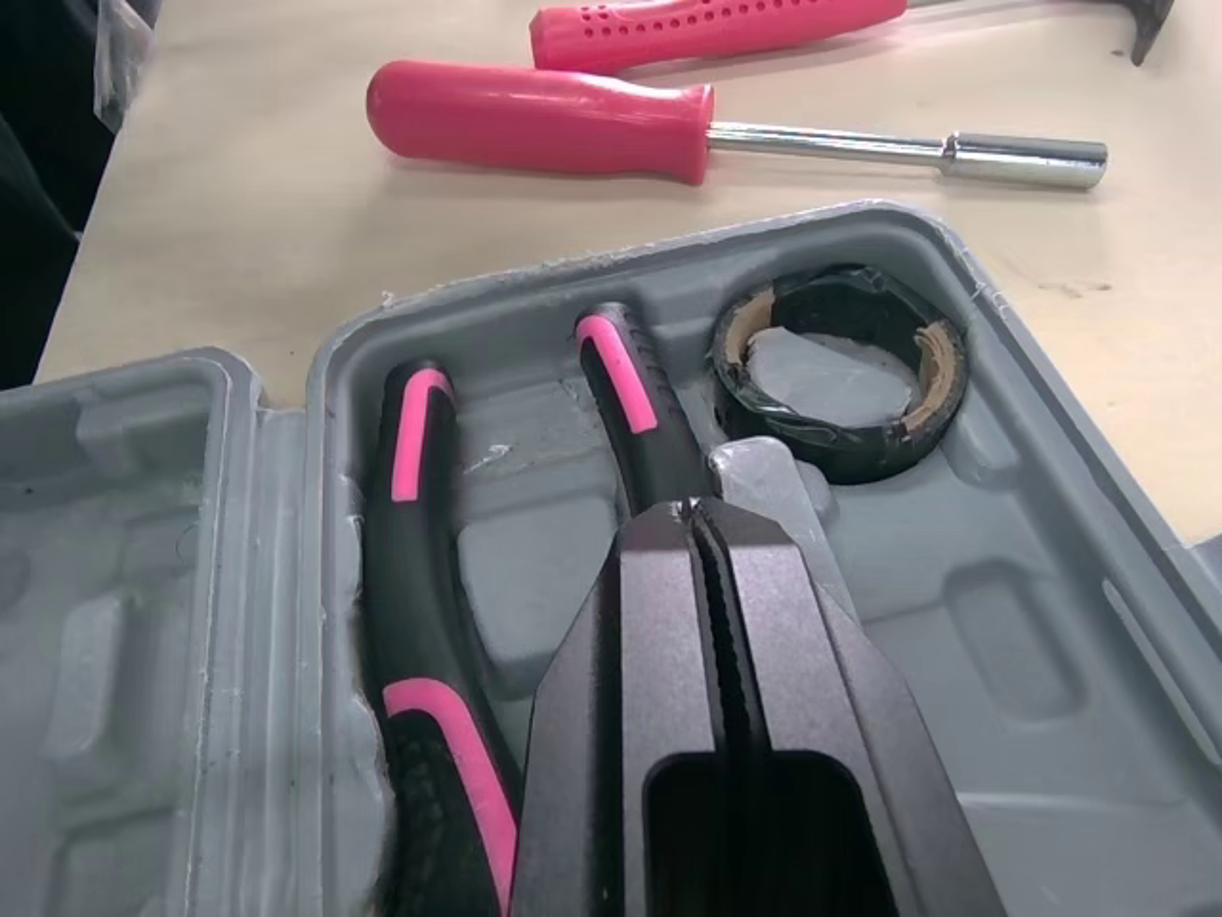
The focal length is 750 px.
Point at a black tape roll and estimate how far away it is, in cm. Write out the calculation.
Position in the image: (860, 304)
Edges: (723, 315), (950, 420)
Size in pixels = √((950 − 723)² + (420 − 315)²) = 250 px
Actual size ≈ 4.5 cm
Depth = focal length × actual size / size in pixels = 750 × 4.5 / 250 = 13.5 cm
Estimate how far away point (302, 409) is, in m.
0.133
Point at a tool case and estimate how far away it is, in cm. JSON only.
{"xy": [193, 755], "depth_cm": 9.9}
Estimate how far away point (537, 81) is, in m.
0.179
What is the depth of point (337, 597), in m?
0.114
